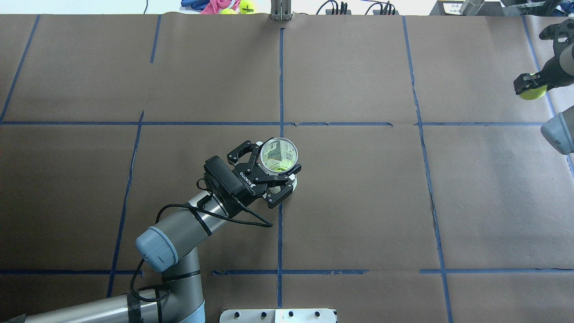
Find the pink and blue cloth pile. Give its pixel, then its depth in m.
(206, 6), 1.159 m
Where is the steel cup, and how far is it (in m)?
(469, 7), 1.078 m
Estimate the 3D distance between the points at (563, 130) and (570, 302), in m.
0.436
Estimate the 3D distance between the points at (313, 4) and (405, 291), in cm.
102.9
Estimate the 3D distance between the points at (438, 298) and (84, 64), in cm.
118.3
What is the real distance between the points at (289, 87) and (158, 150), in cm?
41.7
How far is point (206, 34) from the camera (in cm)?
101.8
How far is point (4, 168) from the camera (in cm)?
83.8
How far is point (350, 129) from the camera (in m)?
0.894
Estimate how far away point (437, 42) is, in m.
1.004
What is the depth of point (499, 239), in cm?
79.0
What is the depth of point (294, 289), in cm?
74.0
